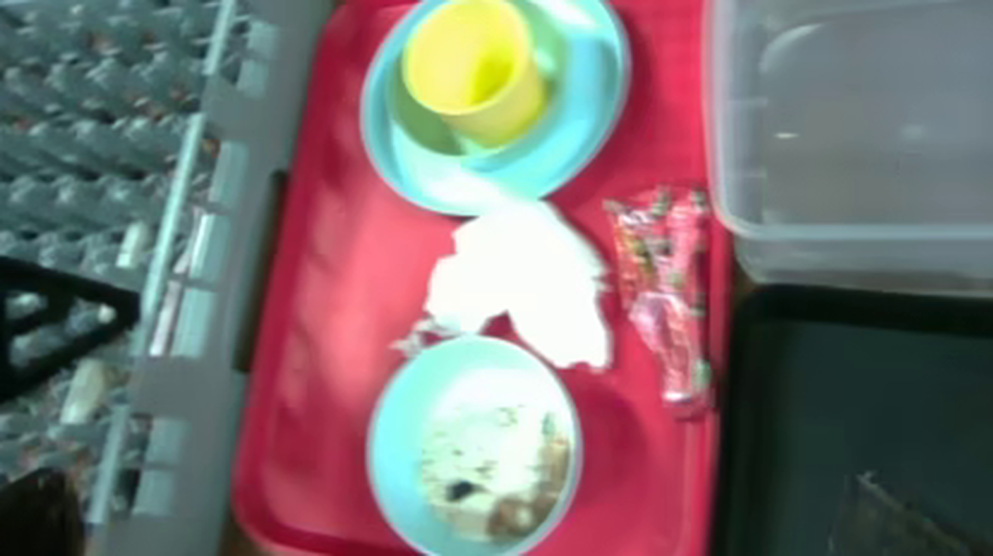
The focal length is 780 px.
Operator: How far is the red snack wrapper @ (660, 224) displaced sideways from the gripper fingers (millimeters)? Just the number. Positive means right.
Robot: +120
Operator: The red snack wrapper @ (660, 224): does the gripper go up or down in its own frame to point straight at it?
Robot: down
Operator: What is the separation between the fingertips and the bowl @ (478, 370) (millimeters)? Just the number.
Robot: 373
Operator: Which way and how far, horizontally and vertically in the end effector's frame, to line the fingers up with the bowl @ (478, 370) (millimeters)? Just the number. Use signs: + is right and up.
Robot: +13, -202
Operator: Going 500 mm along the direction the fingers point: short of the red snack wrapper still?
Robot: No
